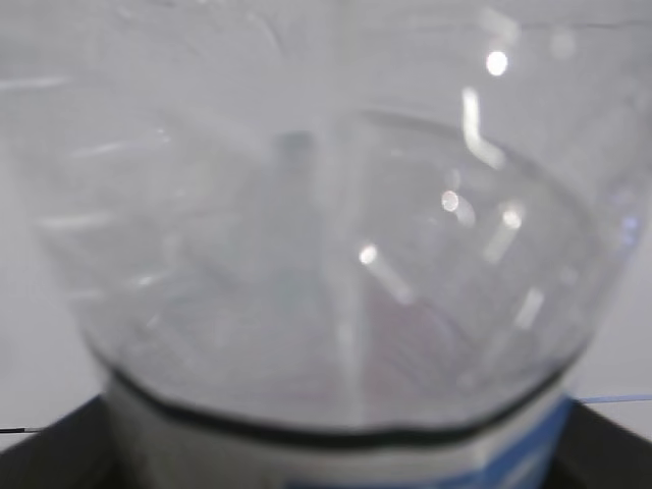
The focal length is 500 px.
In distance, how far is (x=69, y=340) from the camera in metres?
0.455

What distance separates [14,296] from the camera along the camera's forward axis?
46.9 cm

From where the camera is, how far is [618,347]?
362 millimetres

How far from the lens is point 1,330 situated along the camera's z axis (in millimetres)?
458

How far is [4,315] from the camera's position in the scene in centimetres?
46.2

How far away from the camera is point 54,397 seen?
0.440 m

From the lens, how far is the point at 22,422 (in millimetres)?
432

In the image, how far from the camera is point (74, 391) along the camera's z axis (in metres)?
0.438

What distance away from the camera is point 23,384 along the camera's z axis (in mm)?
443
